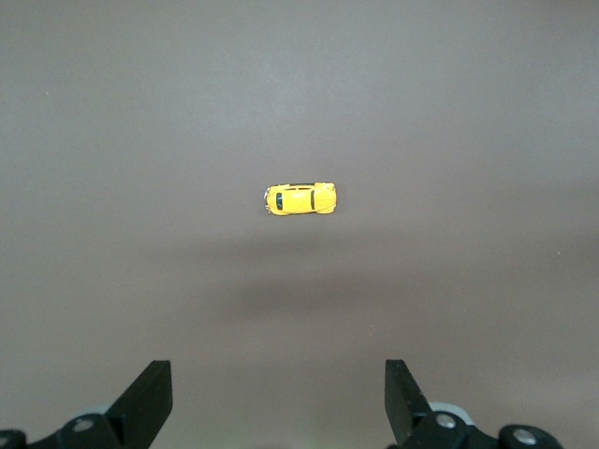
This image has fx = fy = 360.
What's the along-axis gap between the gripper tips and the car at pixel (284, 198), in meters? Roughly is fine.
0.38
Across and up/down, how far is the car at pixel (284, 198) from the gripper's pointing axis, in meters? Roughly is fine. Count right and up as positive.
(-0.02, 0.07)
